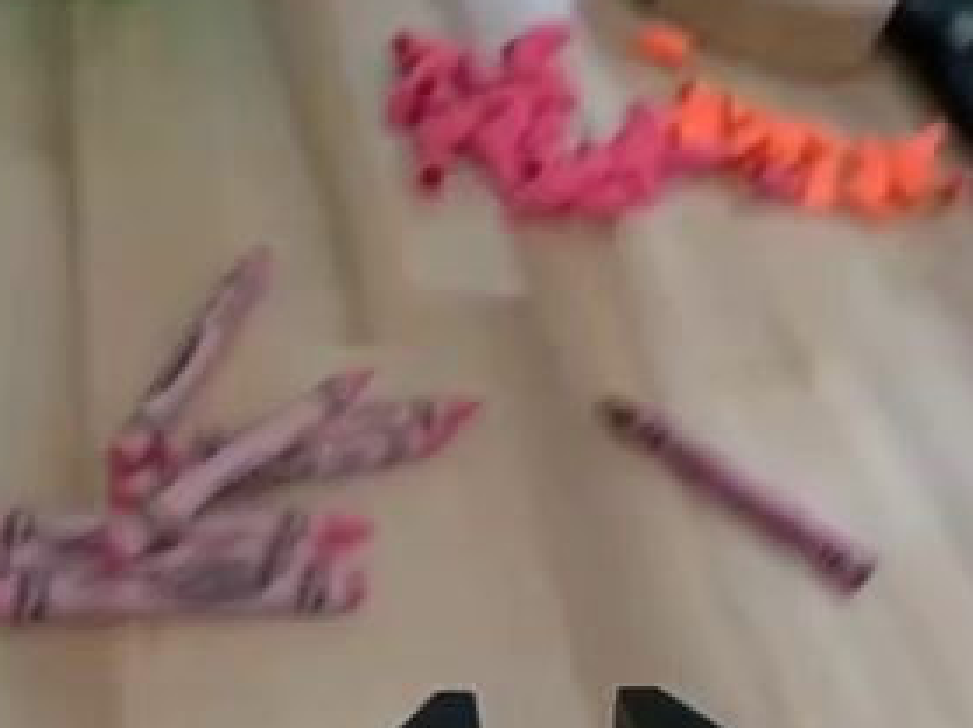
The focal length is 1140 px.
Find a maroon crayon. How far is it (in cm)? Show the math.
Position in the image: (642, 425)
Edge pixels: (609, 400), (865, 577)
Span in the image = sqrt((865 - 609)^2 + (577 - 400)^2) = 311 px
True span ≈ 8.9 cm
Depth = focal length * true span / span in the image = 1140 * 8.9 / 311 = 32.6 cm
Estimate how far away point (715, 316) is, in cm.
38.2
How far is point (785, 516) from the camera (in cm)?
32.6
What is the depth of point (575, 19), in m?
0.477
